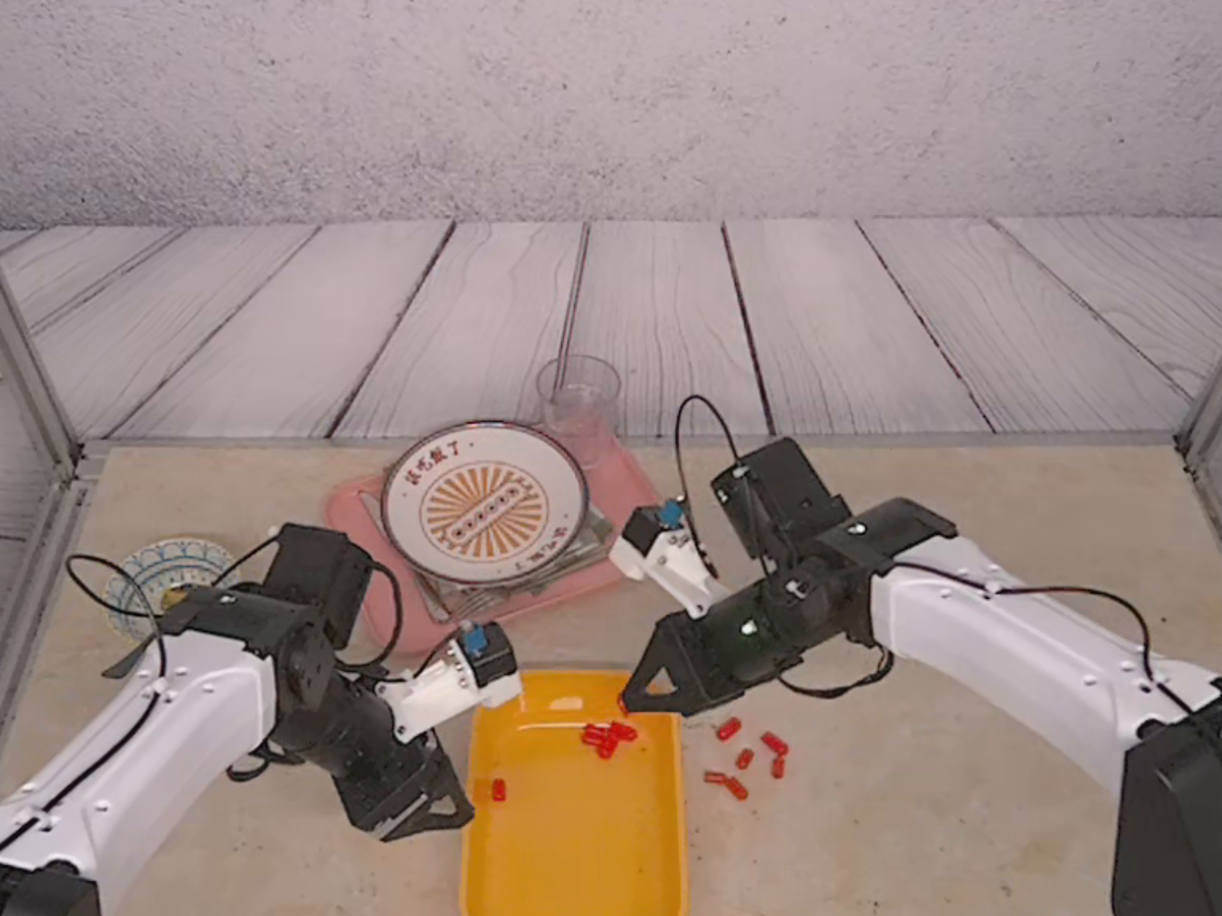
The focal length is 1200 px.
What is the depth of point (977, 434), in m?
1.271
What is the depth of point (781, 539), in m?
0.741
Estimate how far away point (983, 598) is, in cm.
62.1
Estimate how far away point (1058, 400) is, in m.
1.249
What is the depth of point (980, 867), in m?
0.939
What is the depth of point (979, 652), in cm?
60.8
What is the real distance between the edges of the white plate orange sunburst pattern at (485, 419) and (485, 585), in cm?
17.8
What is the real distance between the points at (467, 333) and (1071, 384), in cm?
61.7
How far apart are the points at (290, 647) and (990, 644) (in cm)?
36.2
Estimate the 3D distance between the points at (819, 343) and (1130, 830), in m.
0.738
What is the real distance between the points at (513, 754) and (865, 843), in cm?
29.1
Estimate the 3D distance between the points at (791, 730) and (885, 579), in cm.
39.2
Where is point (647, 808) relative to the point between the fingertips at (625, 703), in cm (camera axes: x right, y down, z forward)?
2.2, 9.5, 7.7
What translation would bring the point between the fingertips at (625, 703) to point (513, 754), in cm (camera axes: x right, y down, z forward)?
-8.7, 5.9, 12.0
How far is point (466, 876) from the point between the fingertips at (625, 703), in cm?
17.0
